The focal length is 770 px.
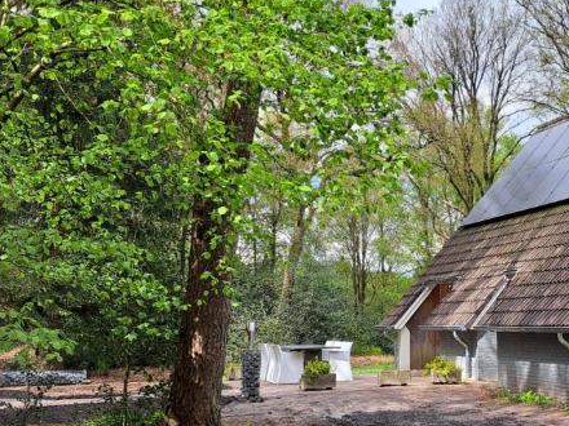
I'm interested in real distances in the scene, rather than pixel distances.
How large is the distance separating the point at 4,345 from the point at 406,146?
410 cm

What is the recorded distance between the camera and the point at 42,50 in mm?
6108

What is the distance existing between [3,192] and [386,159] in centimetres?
363

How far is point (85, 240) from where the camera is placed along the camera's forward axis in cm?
760

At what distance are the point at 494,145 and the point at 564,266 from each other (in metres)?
18.4

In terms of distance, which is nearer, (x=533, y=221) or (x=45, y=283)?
(x=45, y=283)

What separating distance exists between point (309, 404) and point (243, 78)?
11.2m

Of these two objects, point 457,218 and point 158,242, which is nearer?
point 158,242

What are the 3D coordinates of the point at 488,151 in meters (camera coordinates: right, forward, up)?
(8.85, 32.79, 2.69)

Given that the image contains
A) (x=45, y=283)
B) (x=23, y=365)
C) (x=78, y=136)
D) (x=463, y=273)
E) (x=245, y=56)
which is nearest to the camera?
(x=245, y=56)

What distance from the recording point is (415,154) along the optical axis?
32324mm

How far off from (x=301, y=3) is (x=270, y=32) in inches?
21.6

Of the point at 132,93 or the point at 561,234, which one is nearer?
the point at 132,93

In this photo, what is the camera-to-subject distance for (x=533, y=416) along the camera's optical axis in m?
13.4

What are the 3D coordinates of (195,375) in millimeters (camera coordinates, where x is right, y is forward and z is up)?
(-1156, 10728, -2198)

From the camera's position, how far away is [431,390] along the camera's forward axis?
18.5m

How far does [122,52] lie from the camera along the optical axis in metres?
5.92

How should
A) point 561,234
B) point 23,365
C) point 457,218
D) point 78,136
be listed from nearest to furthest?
point 23,365
point 78,136
point 561,234
point 457,218

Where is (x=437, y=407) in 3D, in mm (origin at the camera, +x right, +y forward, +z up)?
(3104, 15290, -3946)

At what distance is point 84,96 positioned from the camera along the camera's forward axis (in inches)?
441

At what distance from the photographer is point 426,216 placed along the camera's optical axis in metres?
39.1

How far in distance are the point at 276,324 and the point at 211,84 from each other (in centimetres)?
2071

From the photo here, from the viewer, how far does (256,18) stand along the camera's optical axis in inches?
259
